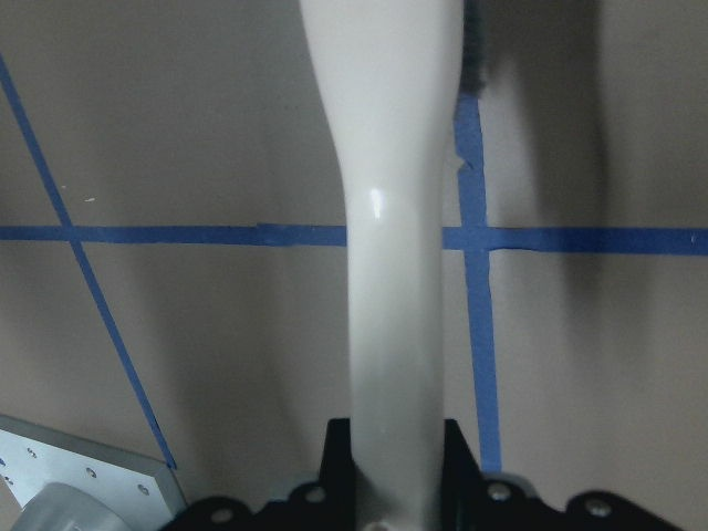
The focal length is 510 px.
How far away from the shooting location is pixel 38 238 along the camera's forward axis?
31.6 cm

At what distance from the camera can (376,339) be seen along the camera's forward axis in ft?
0.41

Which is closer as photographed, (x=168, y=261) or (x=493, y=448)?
(x=493, y=448)

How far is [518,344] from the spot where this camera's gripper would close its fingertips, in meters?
0.08

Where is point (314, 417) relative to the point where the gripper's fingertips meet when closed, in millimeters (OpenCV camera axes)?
(-35, 27, 127)

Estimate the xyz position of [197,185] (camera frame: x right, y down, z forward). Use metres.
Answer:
(-0.075, -0.038, 0.244)

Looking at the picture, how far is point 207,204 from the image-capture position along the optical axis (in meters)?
0.25

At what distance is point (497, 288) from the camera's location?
204mm

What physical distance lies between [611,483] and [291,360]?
161mm

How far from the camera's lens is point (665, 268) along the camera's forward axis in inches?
6.89

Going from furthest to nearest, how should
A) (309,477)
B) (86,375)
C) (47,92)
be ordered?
(86,375) > (309,477) > (47,92)

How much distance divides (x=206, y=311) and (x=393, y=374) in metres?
0.18

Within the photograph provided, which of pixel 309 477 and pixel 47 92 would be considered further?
pixel 309 477

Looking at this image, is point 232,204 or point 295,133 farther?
point 232,204

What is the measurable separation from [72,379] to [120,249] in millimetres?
153

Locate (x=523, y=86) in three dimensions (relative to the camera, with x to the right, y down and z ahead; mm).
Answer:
(54, -58, 167)

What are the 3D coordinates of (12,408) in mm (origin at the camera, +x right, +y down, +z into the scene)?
(-303, 126, 450)

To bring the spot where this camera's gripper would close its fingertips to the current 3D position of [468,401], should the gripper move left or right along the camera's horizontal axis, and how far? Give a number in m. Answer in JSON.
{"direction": "right", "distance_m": 0.040}

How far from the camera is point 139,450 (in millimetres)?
389

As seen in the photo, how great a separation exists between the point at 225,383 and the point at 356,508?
0.19 meters

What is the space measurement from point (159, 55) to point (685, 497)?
0.29 m

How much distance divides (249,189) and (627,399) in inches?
7.12

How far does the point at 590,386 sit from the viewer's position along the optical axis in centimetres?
20.7

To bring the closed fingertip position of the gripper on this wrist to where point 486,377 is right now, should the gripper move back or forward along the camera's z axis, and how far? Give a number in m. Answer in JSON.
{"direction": "forward", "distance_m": 0.066}

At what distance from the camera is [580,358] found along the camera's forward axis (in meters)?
0.20

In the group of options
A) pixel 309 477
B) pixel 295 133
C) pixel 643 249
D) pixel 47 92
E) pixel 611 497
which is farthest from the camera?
pixel 309 477

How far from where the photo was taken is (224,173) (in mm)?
234
